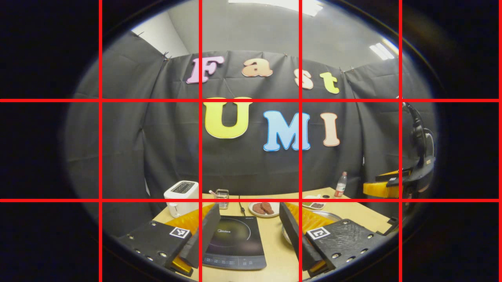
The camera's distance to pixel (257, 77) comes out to 90 cm.
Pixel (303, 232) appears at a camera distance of 7 cm.
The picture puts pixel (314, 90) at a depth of 94 cm.
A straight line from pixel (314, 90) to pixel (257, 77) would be 54 cm long.
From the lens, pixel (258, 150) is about 92 cm away.
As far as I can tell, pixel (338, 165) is 97 cm from the camera.
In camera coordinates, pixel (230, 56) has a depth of 88 cm.
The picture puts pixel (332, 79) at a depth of 95 cm.
